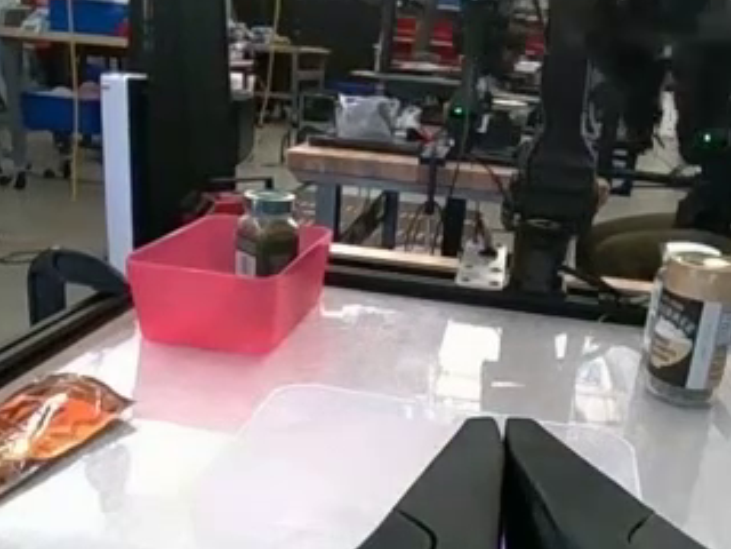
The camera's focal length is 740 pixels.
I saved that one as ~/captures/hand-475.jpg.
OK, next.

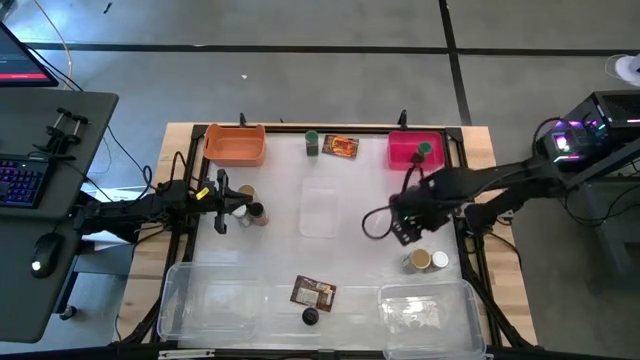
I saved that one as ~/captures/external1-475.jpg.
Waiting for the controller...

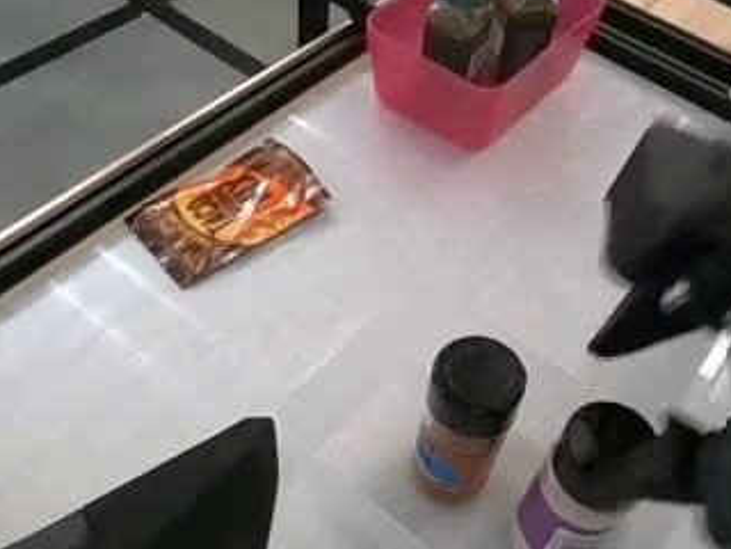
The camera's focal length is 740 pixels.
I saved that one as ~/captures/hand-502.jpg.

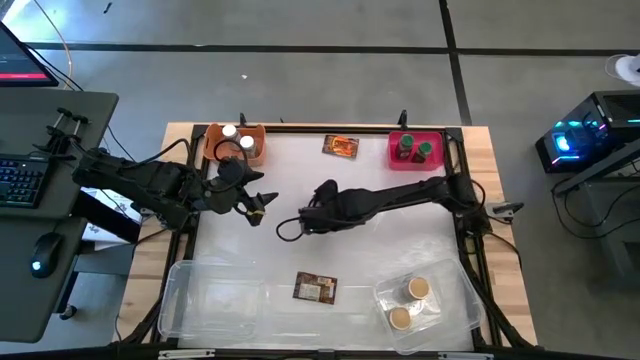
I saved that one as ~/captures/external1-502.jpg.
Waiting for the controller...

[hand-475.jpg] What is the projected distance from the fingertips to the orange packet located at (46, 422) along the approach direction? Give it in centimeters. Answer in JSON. {"answer_cm": 29.8}
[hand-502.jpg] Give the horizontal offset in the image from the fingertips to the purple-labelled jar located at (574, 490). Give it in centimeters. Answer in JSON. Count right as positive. {"right_cm": 4.9}
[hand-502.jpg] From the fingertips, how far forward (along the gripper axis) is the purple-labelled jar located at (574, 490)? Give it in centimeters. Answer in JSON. {"answer_cm": 18.5}
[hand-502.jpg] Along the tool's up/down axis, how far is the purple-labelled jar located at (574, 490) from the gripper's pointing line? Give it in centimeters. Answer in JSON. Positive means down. {"down_cm": 12.3}
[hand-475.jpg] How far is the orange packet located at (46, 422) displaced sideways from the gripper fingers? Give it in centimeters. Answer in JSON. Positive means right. {"right_cm": -24.6}
